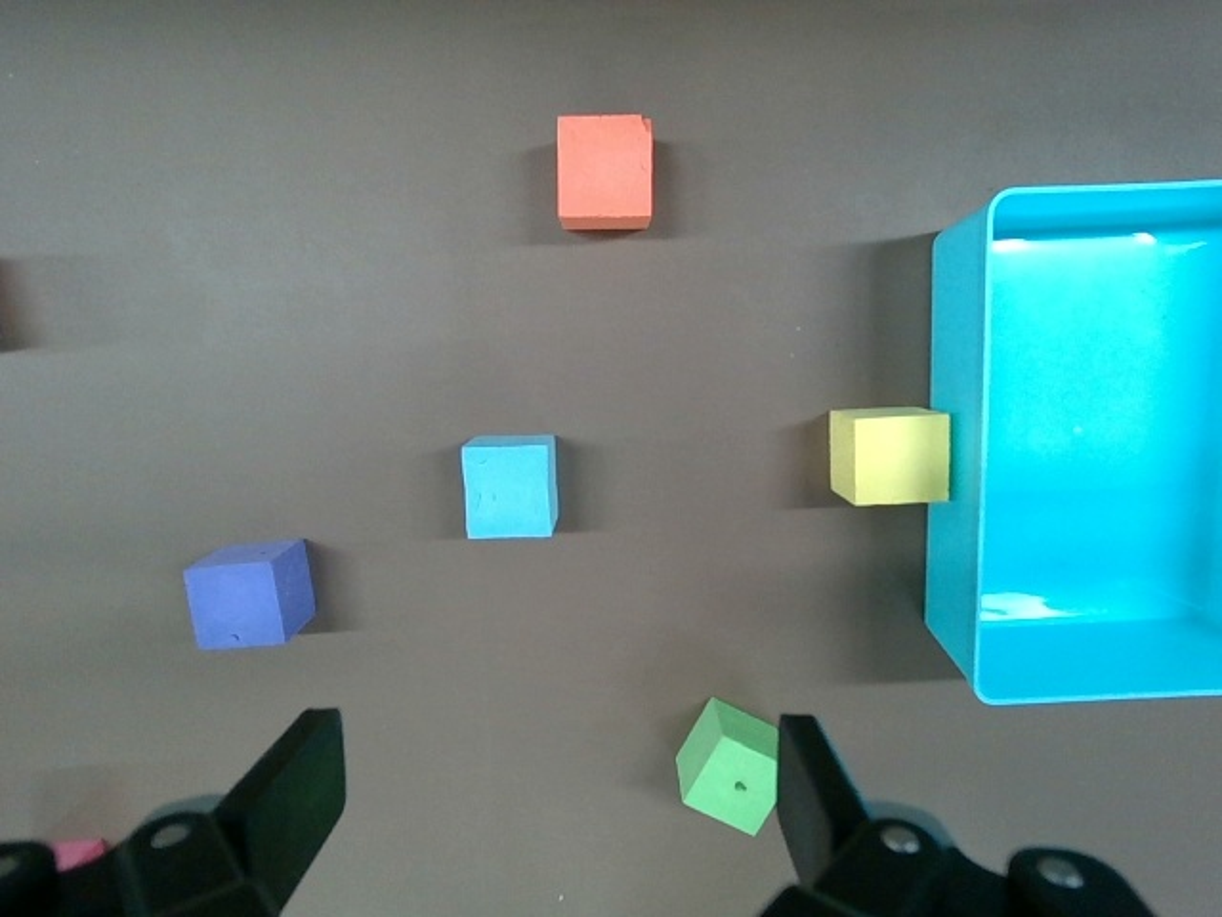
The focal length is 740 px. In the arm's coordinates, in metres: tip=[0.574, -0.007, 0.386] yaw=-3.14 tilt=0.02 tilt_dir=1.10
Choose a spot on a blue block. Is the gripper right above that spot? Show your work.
Blue block: at (249, 591)
Going straight down, the gripper lands at: (599, 473)
Offset right in the image ~ -0.240 m
Offset up in the image ~ -0.070 m
Image right, in the arm's axes = (cos(yaw), sin(yaw)) = (cos(-3.14), sin(-3.14)) = (-1.000, -0.002)
Image up, in the arm's axes = (-sin(yaw), cos(yaw)) = (0.002, -1.000)
Move = offset right * image right + offset up * image up = -0.240 * (-1.000, -0.002) + (-0.070) * (0.002, -1.000) = (0.240, 0.070) m
Goal = tip + move = (0.574, -0.007) + (0.240, 0.070) = (0.814, 0.063) m
Length of the move = sqrt(0.240**2 + 0.070**2) = 0.250 m
Lined up (within 0.02 m)? 0.250 >= 0.02, so no
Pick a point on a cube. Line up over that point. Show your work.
Cube: at (888, 449)
Going straight down, the gripper lands at: (599, 473)
Offset right in the image ~ 0.193 m
Offset up in the image ~ 0.022 m
Image right, in the arm's axes = (cos(yaw), sin(yaw)) = (cos(-3.14), sin(-3.14)) = (-1.000, -0.002)
Image up, in the arm's axes = (-sin(yaw), cos(yaw)) = (0.002, -1.000)
Move = offset right * image right + offset up * image up = 0.193 * (-1.000, -0.002) + 0.022 * (0.002, -1.000) = (-0.193, -0.022) m
Goal = tip + move = (0.574, -0.007) + (-0.193, -0.022) = (0.381, -0.029) m
Length of the move = sqrt((-0.193)**2 + (-0.022)**2) = 0.194 m
Already lined up (within 0.02 m)? 0.194 >= 0.02, so no
